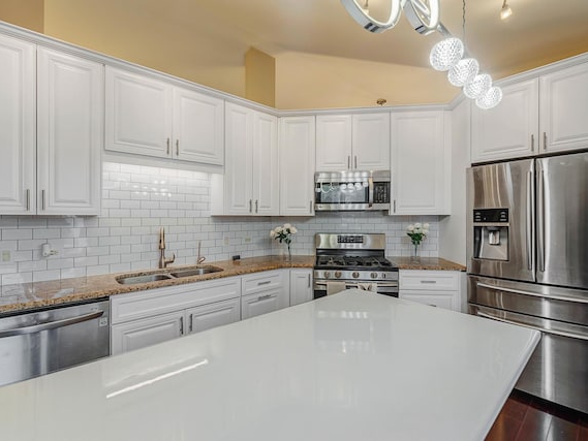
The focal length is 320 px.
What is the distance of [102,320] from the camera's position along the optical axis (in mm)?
1952

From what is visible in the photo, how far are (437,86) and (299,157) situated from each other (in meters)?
2.42

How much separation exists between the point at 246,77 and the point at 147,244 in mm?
2053

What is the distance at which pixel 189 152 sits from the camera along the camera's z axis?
2733mm

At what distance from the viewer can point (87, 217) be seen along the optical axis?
2.42 meters

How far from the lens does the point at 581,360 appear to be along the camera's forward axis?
2.16 metres

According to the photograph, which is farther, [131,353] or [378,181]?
[378,181]

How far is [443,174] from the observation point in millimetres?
3228

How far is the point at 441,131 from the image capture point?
3231 millimetres

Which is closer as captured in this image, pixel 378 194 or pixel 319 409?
pixel 319 409

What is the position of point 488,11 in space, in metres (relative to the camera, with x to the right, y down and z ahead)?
(1.55, -1.67, 2.52)

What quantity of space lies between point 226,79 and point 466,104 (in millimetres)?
2797

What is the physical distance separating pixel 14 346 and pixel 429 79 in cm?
474

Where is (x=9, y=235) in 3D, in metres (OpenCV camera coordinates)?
(-1.86, 0.10, 2.09)

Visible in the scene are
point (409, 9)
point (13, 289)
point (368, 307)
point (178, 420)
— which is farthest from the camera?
point (13, 289)

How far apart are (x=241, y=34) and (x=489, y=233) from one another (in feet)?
9.67

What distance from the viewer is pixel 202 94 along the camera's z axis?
281cm

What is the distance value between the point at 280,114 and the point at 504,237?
2432mm

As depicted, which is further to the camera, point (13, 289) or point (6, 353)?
point (13, 289)

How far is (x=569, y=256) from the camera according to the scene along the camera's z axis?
220 centimetres

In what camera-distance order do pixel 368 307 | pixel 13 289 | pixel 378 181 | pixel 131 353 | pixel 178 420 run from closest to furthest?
pixel 178 420 < pixel 131 353 < pixel 368 307 < pixel 13 289 < pixel 378 181

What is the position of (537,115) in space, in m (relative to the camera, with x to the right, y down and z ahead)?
(1.84, -0.80, 2.39)

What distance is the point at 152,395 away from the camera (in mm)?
765
